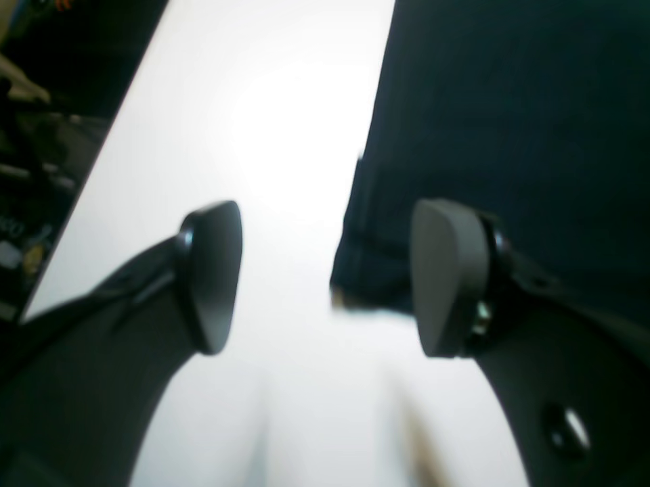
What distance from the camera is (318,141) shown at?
282 millimetres

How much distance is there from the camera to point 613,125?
221 millimetres

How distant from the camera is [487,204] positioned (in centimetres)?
22.5

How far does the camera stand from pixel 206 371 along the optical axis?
0.810ft

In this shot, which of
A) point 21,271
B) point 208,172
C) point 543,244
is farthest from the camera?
point 21,271

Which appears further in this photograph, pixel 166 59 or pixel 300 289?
pixel 166 59

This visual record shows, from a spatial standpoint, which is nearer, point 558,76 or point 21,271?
point 558,76

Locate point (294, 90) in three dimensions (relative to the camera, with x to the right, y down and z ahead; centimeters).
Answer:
(-2.5, -12.5, 30.4)

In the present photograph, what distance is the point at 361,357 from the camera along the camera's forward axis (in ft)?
0.728

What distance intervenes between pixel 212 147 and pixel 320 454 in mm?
241

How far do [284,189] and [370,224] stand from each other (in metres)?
0.076

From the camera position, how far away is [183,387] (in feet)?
0.812

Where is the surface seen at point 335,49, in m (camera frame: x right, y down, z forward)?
(0.009, -0.162, 0.307)

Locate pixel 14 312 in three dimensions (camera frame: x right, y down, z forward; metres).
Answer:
(-0.738, 0.164, 0.876)

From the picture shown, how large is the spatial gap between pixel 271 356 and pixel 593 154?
234mm

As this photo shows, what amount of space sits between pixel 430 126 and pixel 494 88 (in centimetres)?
5.1

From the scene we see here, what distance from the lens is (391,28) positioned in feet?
0.965

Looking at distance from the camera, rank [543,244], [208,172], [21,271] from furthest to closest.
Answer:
[21,271]
[208,172]
[543,244]

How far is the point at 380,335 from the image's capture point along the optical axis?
0.223 m

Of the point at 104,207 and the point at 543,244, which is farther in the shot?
the point at 104,207

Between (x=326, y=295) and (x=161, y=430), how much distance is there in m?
0.141

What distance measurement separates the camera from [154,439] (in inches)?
9.46

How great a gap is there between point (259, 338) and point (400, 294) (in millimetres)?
97
